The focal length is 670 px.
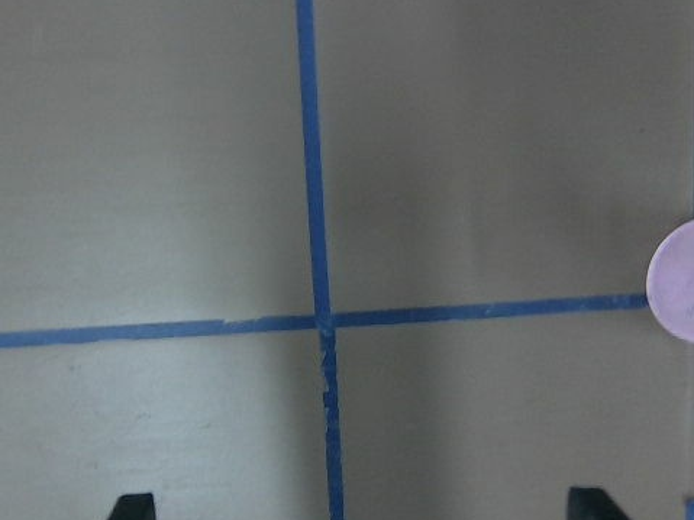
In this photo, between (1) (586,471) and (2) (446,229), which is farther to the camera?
(1) (586,471)

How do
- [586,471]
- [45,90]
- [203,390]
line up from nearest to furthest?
1. [45,90]
2. [203,390]
3. [586,471]

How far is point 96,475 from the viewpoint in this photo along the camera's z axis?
0.42 m

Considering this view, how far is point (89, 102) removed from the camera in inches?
15.47

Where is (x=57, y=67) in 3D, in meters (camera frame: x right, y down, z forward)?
(-0.172, -0.115, 0.388)

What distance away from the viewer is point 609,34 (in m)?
0.42

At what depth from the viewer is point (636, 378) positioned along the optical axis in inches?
17.80

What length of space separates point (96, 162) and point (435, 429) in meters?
0.27

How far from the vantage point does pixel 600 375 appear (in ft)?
1.47

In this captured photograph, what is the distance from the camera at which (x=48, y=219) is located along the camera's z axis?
1.310ft

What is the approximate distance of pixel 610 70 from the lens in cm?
42.3

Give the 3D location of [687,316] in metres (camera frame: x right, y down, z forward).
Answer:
(0.201, 0.033, 0.408)

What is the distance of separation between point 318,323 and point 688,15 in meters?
0.30

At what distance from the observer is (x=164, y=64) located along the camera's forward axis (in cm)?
39.5

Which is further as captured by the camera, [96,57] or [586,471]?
[586,471]

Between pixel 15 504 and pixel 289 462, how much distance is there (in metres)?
0.18

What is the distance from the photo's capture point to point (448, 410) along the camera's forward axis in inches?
17.40

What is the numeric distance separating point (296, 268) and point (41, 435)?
0.639 ft

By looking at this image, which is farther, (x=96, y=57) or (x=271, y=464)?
(x=271, y=464)

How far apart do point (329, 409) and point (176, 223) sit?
0.15 m

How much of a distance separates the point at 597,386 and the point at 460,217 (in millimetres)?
146

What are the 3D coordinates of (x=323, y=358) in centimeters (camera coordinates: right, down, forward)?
(-1.5, 6.3, 42.9)

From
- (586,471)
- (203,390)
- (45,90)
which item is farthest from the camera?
(586,471)
